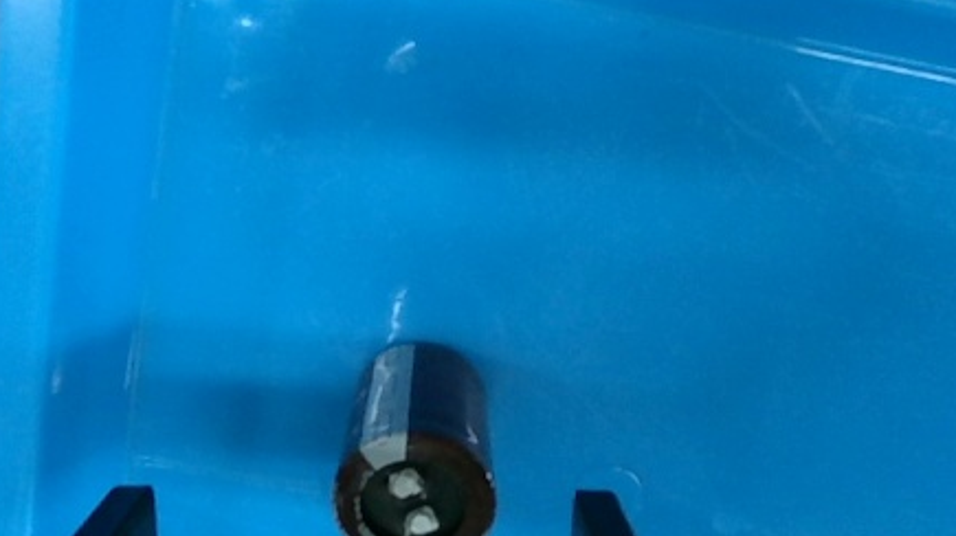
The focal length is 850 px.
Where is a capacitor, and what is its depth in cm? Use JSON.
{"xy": [416, 493], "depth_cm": 15.5}
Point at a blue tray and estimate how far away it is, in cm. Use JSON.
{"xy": [732, 159], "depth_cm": 17.9}
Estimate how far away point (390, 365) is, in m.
0.183
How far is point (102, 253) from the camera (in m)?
0.174
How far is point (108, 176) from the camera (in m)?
0.168
